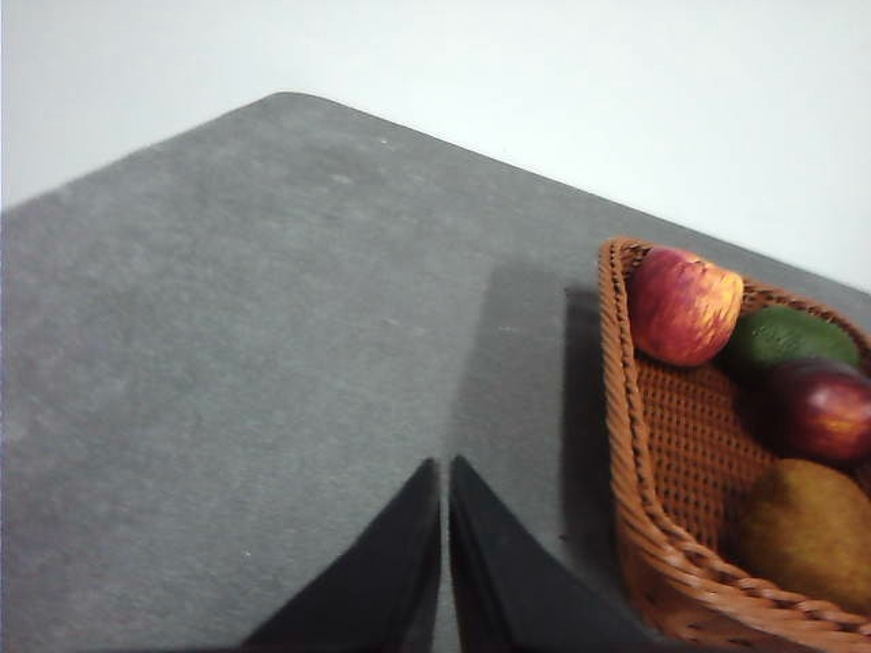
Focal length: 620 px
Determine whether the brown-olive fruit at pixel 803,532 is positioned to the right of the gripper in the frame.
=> Yes
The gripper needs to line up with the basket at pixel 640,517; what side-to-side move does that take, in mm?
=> Around 65 mm to the right.
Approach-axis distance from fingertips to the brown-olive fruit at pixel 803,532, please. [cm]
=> About 10.1 cm along the axis.
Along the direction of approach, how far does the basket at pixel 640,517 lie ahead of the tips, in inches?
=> 2.8 in in the pointing direction.
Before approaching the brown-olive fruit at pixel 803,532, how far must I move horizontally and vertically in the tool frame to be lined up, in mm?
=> Move 143 mm to the right and 95 mm down.
